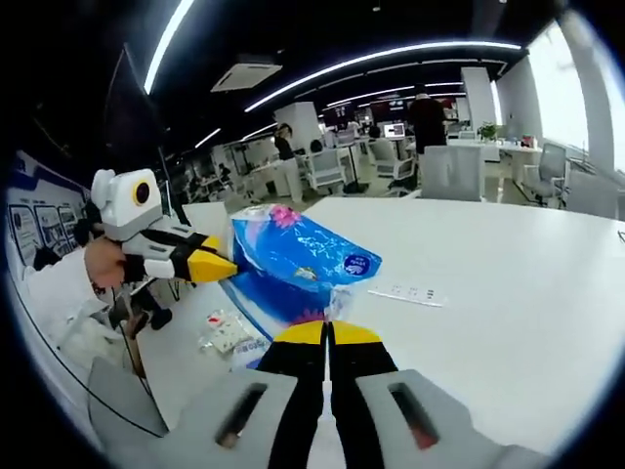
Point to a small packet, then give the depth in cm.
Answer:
(227, 332), 38.0 cm

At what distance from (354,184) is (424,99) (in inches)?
80.36

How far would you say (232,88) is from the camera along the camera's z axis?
270.1 cm

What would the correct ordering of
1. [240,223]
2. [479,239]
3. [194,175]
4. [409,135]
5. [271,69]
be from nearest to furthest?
[240,223]
[479,239]
[271,69]
[409,135]
[194,175]

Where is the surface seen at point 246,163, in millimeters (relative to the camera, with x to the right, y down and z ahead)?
(-2092, -1762, 5184)

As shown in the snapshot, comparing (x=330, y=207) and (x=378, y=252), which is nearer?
(x=378, y=252)

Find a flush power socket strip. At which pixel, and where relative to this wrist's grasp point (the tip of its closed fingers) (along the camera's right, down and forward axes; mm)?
[412, 291], offset (197, 93, 305)

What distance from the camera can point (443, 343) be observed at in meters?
0.288

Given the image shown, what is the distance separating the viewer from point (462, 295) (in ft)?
1.209

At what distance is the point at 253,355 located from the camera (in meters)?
0.347

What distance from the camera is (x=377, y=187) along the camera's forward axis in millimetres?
3632

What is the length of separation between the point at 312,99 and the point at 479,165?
547.0 cm

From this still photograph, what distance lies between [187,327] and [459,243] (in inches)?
33.67

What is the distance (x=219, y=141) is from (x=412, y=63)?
567.2 centimetres

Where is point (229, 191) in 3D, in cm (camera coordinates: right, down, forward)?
(-238.1, -92.3, 484.8)

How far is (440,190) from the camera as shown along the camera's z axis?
1327 millimetres

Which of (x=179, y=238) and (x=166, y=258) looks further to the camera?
(x=179, y=238)

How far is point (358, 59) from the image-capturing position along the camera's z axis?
9.586 feet

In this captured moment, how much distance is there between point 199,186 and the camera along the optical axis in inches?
190.63
